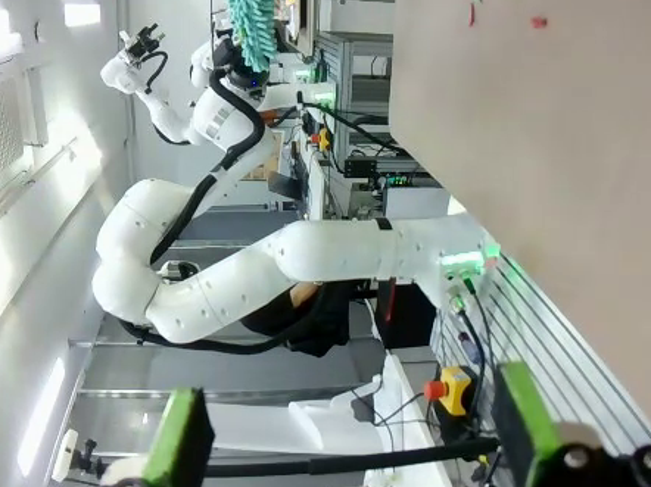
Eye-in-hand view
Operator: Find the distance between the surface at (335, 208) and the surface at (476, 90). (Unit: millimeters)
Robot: About 1783 mm.
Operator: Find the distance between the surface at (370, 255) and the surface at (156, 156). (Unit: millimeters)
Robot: About 4928 mm.
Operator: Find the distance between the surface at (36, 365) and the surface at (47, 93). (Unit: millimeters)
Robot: About 1748 mm.
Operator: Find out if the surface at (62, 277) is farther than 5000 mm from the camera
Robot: No.
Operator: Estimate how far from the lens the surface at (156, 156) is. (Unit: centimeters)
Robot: About 537.4 cm.
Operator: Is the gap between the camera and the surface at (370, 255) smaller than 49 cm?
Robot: No.
